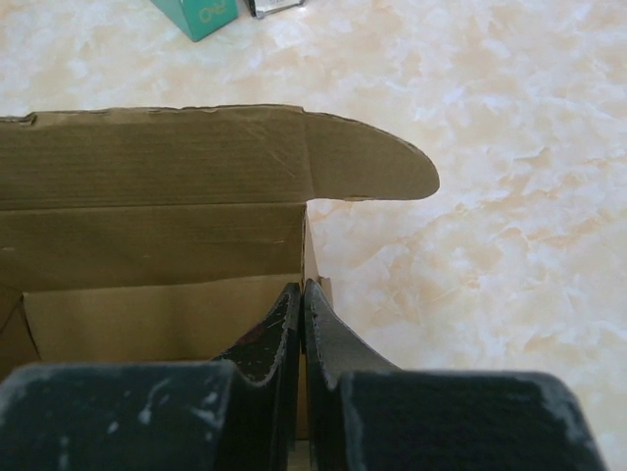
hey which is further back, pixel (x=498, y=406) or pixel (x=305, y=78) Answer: pixel (x=305, y=78)
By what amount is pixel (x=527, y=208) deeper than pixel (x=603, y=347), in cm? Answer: 3.6 centimeters
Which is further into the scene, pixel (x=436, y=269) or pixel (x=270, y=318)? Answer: pixel (x=436, y=269)
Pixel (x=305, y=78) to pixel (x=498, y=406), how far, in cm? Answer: 31.0 centimeters
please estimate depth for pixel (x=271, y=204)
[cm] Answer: 15.1 centimeters
